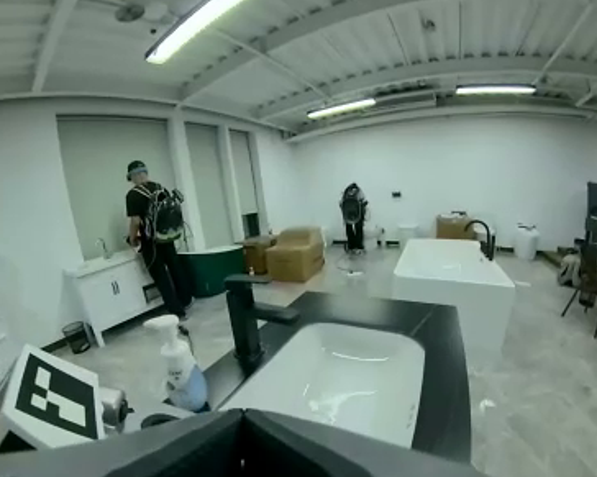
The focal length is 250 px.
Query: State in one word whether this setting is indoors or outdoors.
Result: Indoors
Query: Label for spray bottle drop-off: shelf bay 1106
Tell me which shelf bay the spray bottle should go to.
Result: The spray bottle should go to shelf bay 1106.
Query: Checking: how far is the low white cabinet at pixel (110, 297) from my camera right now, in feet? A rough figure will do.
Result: 7 feet
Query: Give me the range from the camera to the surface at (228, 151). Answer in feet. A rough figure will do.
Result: 14 feet
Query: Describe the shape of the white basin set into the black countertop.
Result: The basin is a rectangle with rounded corners.
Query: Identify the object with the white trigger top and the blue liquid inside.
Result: It is a spray bottle.
